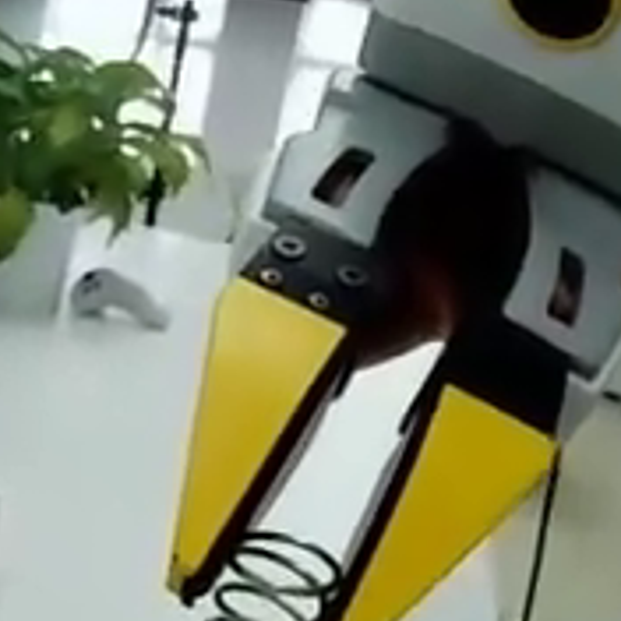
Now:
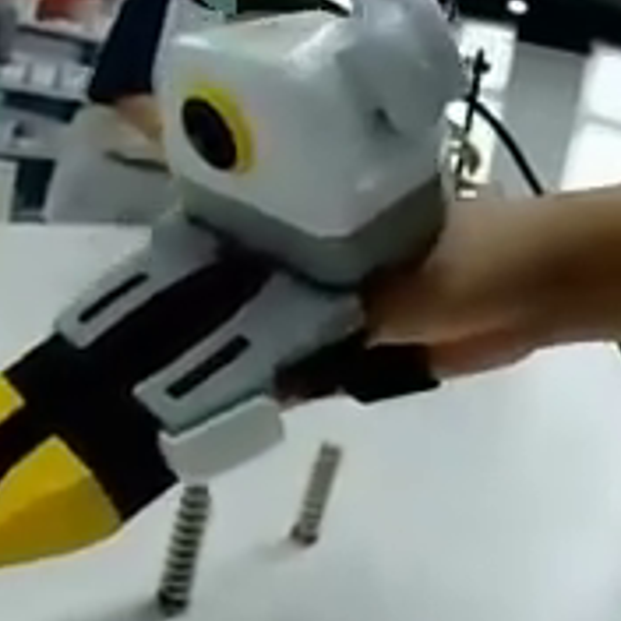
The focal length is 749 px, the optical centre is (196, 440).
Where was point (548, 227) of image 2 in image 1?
moved
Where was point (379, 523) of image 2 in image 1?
[64, 560]
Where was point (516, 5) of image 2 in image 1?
out of view
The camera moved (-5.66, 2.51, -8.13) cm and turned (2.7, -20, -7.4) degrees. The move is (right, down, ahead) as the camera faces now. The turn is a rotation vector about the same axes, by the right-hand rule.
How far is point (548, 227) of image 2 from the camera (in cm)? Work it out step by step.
Match in image 1: it moved, so can't triangulate
Depth by eye ≈ 21.3 cm
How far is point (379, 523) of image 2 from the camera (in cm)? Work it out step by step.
Match in image 1: (64, 560)
Lens distortion: small
Corrected for the turn = (64, 560) rotated by (-2.7, 20, 7.4) degrees = (311, 595)
Shift in y = 595 - 523 = 72 px
Pixels from centre = 595 - 440 = 155 px
Depth = (focal length × move down - pixels from centre × move ahead) / shift = (749 × 2.51 - 155 × (-8.13)) / 72 = (1879.99 - (-1260.15)) / 72 = 3140.14 / 72 = 43.6 cm
